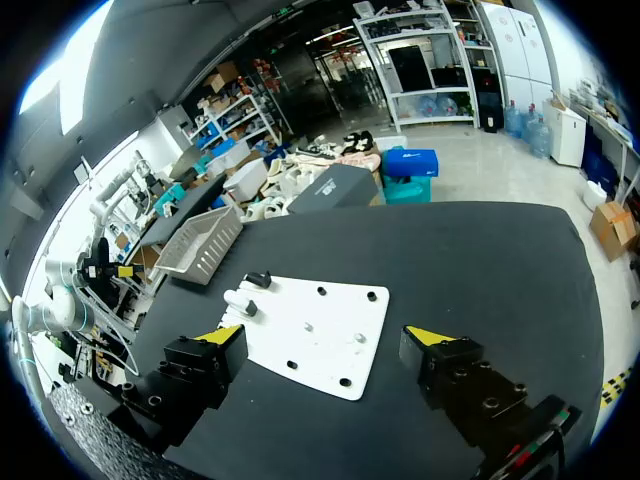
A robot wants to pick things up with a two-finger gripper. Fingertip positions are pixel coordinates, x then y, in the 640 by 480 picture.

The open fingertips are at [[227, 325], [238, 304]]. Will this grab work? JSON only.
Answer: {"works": false, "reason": "finger_hits_object"}

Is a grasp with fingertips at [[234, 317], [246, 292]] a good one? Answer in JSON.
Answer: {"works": true}

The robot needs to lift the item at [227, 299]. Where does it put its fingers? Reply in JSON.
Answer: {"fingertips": [[238, 317], [250, 296]]}

